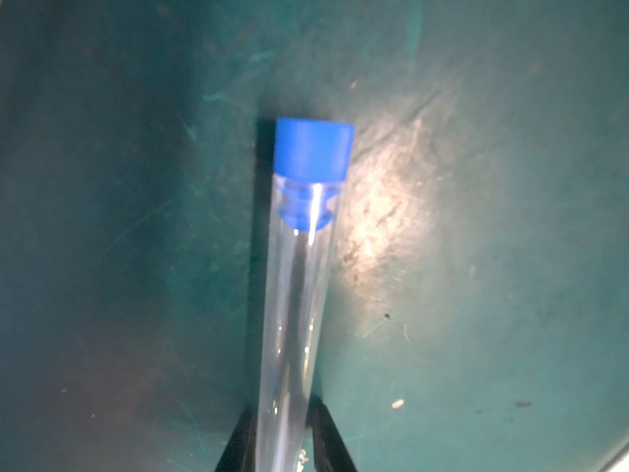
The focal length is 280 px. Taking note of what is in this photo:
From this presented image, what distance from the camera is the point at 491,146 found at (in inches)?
2.82

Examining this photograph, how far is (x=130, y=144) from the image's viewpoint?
5.8cm

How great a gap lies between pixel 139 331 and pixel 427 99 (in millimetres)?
93

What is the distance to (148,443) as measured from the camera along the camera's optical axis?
90mm

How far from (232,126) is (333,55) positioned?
0.03 meters

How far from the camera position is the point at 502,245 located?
0.269 ft

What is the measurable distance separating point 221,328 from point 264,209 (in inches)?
1.41

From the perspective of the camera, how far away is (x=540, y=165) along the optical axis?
0.07m

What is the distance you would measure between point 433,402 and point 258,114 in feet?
0.34

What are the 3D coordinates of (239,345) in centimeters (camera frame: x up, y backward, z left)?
(-3.1, -8.1, 2.3)

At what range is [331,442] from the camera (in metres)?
0.07

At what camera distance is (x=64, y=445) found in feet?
0.28

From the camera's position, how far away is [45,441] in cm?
8.3

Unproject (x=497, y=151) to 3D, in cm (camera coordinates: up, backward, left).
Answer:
(1.9, -7.2, -4.3)

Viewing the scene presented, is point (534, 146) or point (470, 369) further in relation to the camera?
point (470, 369)

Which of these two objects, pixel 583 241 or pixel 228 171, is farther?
pixel 583 241
